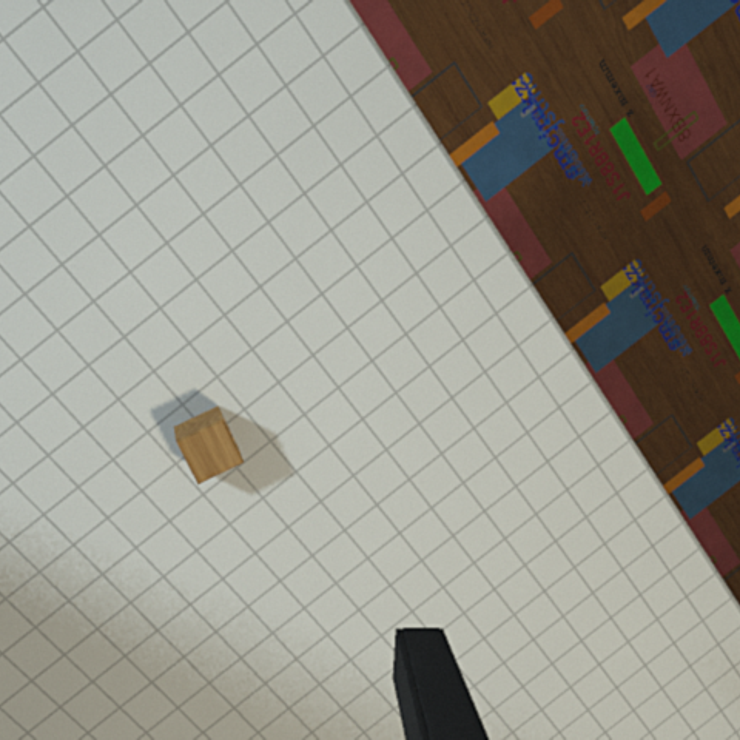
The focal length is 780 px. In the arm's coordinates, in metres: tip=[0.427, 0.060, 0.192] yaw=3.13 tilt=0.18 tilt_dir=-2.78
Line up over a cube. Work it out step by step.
Cube: pixel (207, 444)
Where the gripper would land: (157, 345)
Offset right in the picture ≈ 0.021 m
Offset up in the picture ≈ -0.042 m
Picture right, in the arm's axes = (cos(yaw), sin(yaw)) = (cos(3.13), sin(3.13)) = (-1.000, 0.012)
Picture up, in the arm's axes = (-sin(yaw), cos(yaw)) = (-0.012, -1.000)
Move = offset right × picture right + offset up × picture up = 0.021 × (-1.000, 0.012) + (-0.042) × (-0.012, -1.000) = (-0.020, 0.042) m
Goal = tip + move = (0.427, 0.060) + (-0.020, 0.042) = (0.407, 0.102) m
Length of the move = √((-0.020)² + 0.042²) = 0.047 m
Lined up before the move (within 0.02 m)? 0.047 ≥ 0.02, so no
